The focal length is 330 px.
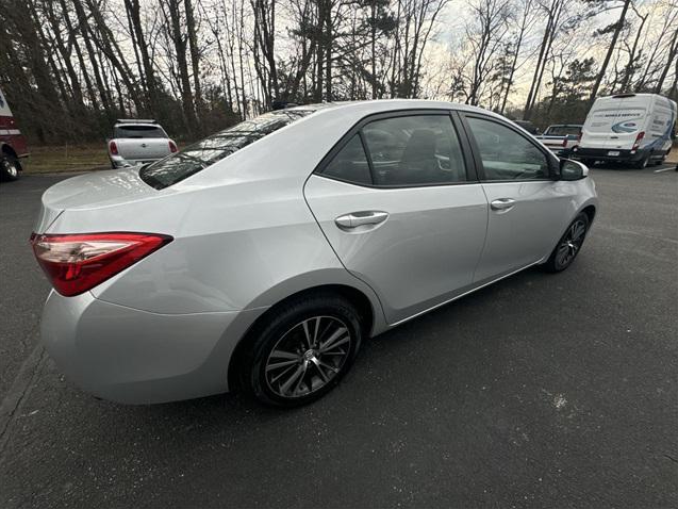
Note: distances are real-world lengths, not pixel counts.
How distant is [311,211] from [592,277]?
339 cm

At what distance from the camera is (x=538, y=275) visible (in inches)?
136

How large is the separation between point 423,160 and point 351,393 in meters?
1.53

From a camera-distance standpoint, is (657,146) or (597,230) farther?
(657,146)

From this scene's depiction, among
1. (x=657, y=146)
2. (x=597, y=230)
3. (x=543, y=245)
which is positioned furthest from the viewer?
(x=657, y=146)

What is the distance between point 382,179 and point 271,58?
61.8 ft

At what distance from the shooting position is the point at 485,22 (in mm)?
25986

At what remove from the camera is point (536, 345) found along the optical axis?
239 cm

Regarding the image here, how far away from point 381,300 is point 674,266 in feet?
13.2

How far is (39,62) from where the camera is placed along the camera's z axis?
13.6 m

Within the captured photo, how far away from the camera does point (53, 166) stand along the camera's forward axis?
37.0 feet

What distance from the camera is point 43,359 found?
2.21 meters

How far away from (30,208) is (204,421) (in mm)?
6687

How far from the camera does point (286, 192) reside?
153cm

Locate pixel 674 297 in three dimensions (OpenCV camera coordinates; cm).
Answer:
(316, 41, 307)

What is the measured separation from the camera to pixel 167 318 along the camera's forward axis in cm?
130

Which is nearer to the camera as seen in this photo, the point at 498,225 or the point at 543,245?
the point at 498,225

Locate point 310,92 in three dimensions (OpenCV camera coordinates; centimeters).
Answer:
(-156, -879, 1761)

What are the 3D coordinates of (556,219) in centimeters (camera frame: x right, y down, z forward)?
(196, -31, 293)

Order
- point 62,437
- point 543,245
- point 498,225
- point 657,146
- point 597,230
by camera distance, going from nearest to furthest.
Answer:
point 62,437
point 498,225
point 543,245
point 597,230
point 657,146

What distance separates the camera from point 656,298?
9.96 ft

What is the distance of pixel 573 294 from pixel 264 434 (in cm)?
301

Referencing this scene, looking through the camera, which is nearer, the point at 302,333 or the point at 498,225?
the point at 302,333
